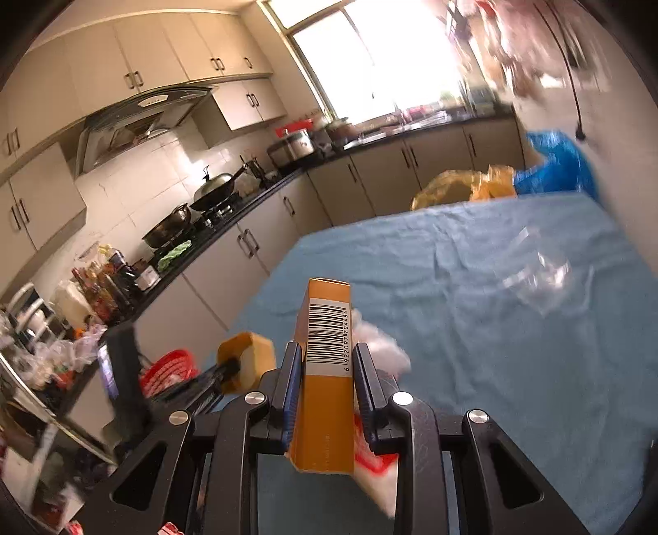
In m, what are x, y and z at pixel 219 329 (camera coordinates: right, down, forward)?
(-0.474, 0.209, 1.068)

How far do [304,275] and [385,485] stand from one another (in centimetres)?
39.0

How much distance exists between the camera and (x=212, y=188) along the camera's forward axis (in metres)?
1.29

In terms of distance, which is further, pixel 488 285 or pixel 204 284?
pixel 204 284

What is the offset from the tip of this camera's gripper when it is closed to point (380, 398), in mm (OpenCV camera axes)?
(18, 3, -50)

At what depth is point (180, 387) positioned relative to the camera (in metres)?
0.23

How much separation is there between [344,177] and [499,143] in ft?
3.40

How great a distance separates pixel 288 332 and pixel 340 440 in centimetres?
28.0

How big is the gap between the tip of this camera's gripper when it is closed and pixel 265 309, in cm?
32.8

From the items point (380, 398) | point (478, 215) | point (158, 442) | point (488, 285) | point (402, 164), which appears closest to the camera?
point (158, 442)

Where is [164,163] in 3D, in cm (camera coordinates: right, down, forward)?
(-106.6, -80.0, 129.8)

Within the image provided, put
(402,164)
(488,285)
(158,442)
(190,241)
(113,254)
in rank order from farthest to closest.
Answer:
(402,164) > (190,241) > (113,254) > (488,285) > (158,442)

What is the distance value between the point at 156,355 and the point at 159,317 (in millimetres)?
150

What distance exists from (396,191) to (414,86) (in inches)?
37.85

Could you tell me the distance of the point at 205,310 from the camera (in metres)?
1.02

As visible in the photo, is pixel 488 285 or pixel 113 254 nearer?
pixel 488 285

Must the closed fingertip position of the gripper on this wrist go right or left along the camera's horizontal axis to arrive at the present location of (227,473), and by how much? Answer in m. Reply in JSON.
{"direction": "left", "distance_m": 0.025}

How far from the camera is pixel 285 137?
1536 mm

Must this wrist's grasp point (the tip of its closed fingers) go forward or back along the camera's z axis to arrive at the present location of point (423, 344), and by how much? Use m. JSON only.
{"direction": "forward", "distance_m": 0.120}

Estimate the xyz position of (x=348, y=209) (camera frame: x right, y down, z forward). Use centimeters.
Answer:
(17.4, -53.4, 174.9)

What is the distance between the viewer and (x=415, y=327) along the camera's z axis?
272mm

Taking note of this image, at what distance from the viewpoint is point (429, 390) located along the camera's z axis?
0.20m

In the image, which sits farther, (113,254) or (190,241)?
(190,241)

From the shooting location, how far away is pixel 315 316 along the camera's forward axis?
0.12 m

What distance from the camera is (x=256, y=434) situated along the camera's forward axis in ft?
0.22

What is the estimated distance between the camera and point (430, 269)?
33.8 cm

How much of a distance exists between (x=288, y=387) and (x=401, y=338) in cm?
21.1
